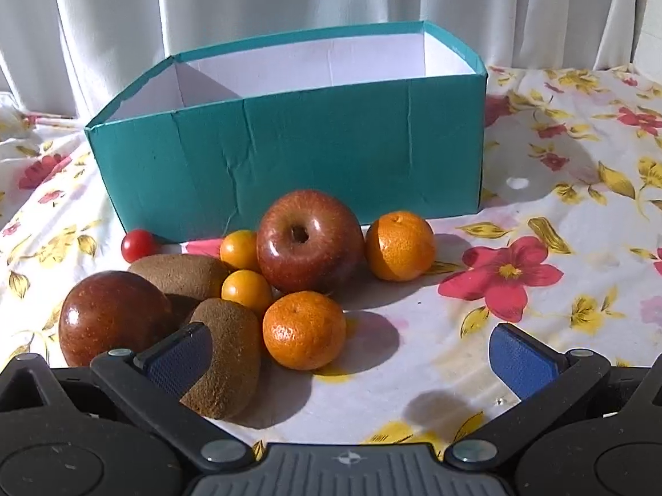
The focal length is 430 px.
Hey, quick question: would the orange at (303, 327) be too wide for the gripper if the fingers open to 3 in?
Answer: No.
In terms of the image's left and right, which way does the tangerine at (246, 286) go to reach the teal box at (370, 116)?
Answer: Right.
relative to the teal box at (370, 116), is the apple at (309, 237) down or up in the photo
Answer: Down.
Which way in the image, up or down, should the robot move the orange at (303, 327) to put it at the apple?
Answer: Up.
The teal box at (370, 116) remains still. In the picture, must the tangerine travel down or up to get to it?
Answer: Up.
